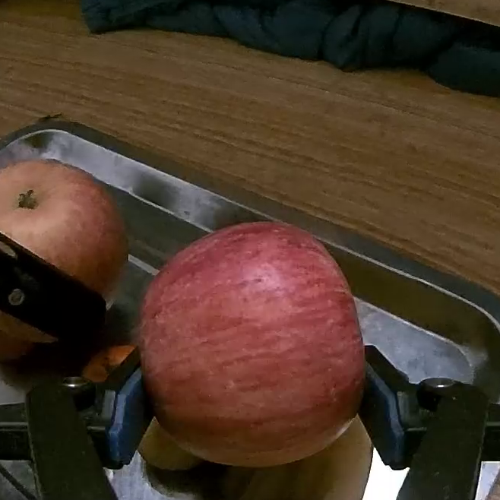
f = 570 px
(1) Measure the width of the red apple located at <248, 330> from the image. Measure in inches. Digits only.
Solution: 1.8
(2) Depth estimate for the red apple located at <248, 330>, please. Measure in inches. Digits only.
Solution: 4.1
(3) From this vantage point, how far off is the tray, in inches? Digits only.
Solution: 8.5
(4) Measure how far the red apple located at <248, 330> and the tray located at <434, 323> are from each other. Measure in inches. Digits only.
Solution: 5.2
